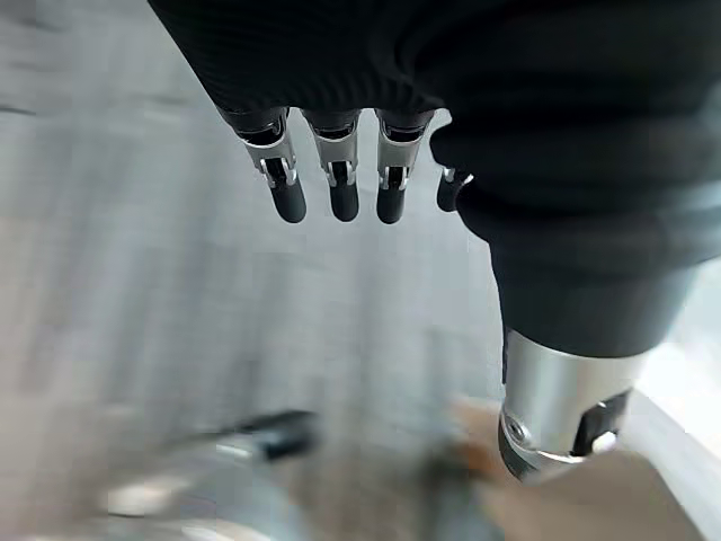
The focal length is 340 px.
**Question:** am i right that pixel (279, 304) is further from camera than pixel (238, 44)
Return a boolean.
**Answer:** True

**Question:** Depth comparison between pixel (619, 312) and pixel (206, 344): which is farther?
**Answer:** pixel (206, 344)

**Question:** Which is closer: pixel (293, 317), pixel (455, 122)?
**Answer:** pixel (455, 122)

**Question:** Depth to pixel (277, 185), please. Report lengths in mm.
**Answer:** 158

